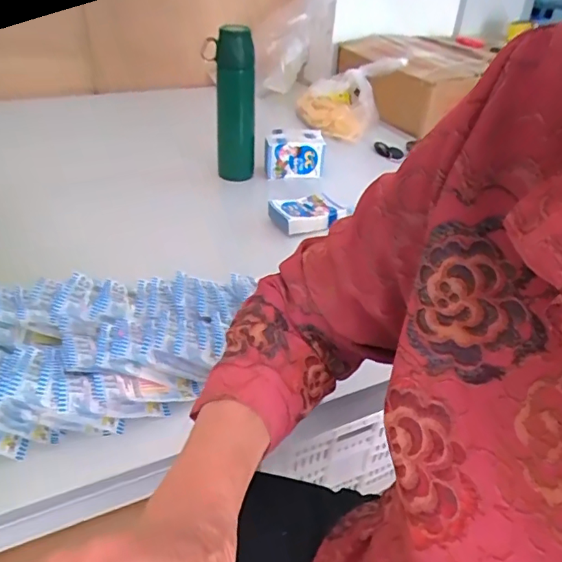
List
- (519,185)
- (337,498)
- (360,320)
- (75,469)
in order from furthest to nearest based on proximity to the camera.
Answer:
1. (337,498)
2. (75,469)
3. (360,320)
4. (519,185)

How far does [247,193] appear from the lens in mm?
1057

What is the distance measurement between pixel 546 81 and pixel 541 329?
109 millimetres

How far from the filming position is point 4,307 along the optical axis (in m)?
0.523

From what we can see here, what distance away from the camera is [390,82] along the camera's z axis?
4.247 ft

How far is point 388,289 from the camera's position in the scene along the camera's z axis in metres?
0.305

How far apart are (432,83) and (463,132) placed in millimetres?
1083

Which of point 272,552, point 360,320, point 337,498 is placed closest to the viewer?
point 360,320

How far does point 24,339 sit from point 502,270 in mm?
458

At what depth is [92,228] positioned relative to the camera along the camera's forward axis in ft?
4.288

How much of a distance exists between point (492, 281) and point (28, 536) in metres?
0.431

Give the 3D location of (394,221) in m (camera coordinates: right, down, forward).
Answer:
(0.067, -0.035, 0.297)

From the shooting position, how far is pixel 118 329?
0.521 meters

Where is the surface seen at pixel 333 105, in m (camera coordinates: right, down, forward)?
(0.135, -0.449, 1.294)

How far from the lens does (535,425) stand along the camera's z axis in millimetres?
229

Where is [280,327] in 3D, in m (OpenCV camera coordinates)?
(-0.001, 0.033, 0.361)

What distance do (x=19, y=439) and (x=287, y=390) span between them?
261 mm

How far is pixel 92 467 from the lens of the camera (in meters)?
0.462

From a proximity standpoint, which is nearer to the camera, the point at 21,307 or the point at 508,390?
the point at 508,390

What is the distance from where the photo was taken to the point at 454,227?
24.5cm

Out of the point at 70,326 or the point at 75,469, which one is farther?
the point at 70,326

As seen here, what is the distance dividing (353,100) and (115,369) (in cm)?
104.9

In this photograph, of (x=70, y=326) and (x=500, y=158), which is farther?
(x=70, y=326)
